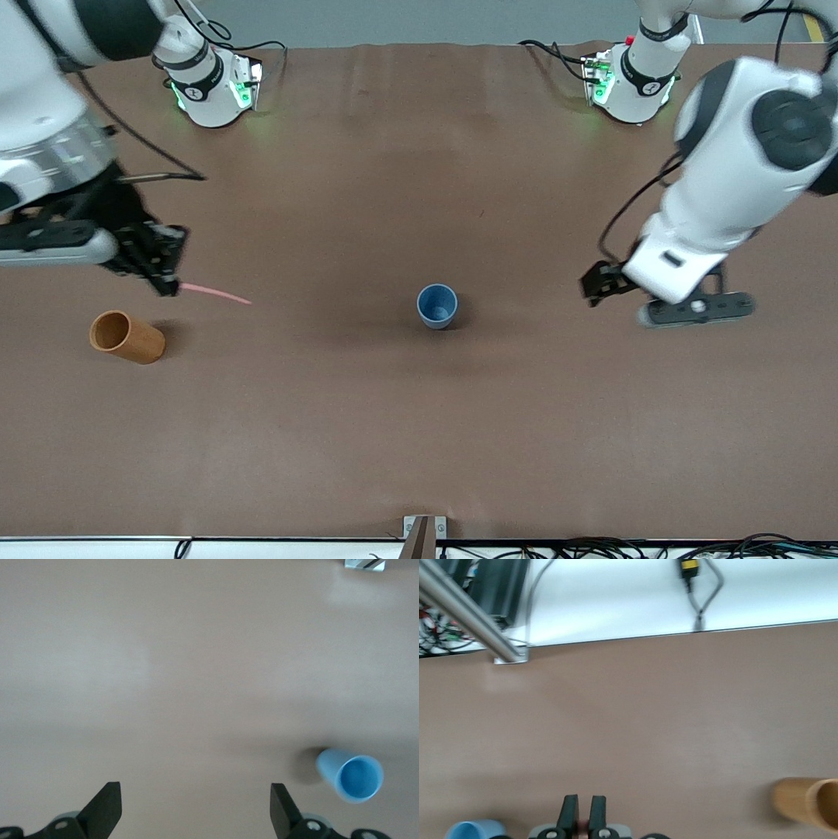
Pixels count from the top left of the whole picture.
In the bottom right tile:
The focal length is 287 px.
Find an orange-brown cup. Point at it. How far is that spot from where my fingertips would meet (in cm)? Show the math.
Where the fingertips would meet: pixel (584, 811), depth ≈ 16.4 cm
Orange-brown cup: pixel (808, 804), depth ≈ 45.1 cm
Forward = object depth - fingertip depth = 45.1 - 16.4 = 28.7 cm
Right of the fingertips ≈ 33.8 cm
Down from the fingertips ≈ 9.6 cm
Distance = sqrt(forward^2 + right^2 + down^2) = sqrt(28.7^2 + 33.8^2 + 9.6^2) = 45.4 cm
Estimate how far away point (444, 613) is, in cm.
44.7
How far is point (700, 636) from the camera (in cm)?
65.6
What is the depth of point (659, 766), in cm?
60.8
